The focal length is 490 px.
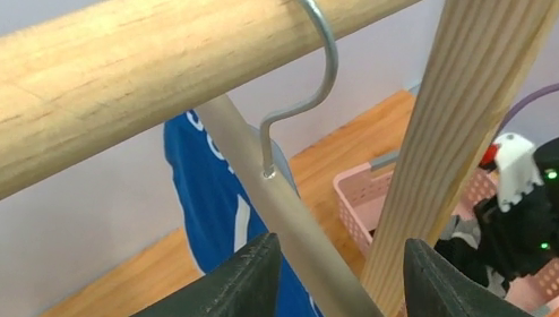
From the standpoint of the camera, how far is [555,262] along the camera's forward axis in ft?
1.927

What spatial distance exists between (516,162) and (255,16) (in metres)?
0.434

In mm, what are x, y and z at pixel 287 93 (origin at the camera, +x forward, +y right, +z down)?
(708, 14, -92)

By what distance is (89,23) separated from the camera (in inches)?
3.94

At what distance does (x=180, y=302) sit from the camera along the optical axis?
9.5 cm

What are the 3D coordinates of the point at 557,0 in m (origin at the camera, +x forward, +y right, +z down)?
(0.179, 0.107, -0.061)

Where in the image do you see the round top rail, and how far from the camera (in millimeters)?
(75, 56), 97 millimeters

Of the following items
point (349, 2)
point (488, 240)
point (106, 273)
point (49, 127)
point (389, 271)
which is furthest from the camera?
point (106, 273)

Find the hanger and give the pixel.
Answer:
[324,259]

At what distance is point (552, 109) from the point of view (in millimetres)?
767

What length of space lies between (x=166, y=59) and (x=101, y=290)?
64.8 cm

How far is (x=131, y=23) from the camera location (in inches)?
4.00

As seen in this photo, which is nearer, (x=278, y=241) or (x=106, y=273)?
(x=278, y=241)

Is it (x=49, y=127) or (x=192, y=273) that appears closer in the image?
(x=49, y=127)

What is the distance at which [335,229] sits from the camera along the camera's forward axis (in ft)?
2.372

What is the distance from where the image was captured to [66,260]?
636 mm

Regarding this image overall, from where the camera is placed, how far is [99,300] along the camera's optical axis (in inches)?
26.45

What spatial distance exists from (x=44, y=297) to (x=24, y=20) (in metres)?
0.373

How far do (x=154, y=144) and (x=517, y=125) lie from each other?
62.9 centimetres
